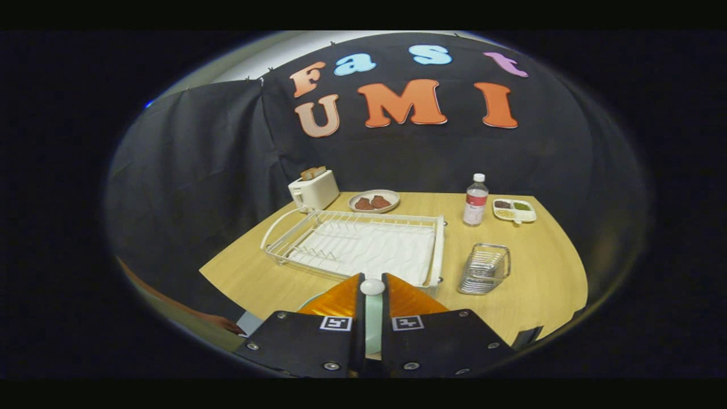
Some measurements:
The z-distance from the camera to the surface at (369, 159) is 713 mm.
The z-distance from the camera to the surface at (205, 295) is 745 mm.
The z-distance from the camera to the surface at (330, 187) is 728 mm.
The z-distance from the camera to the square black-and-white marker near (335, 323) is 79 mm.
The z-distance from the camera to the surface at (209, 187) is 708 mm.
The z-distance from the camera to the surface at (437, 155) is 572 mm.
